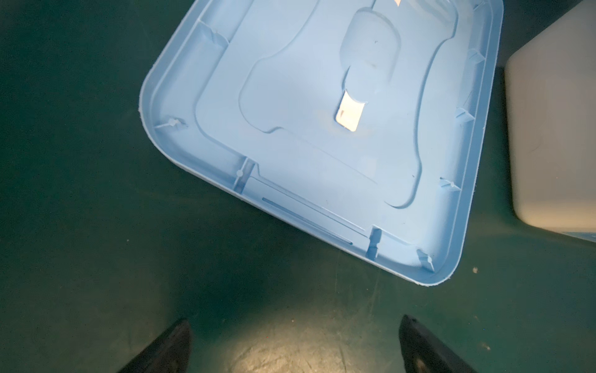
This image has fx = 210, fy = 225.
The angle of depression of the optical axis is 69°.
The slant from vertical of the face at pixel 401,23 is 89°.
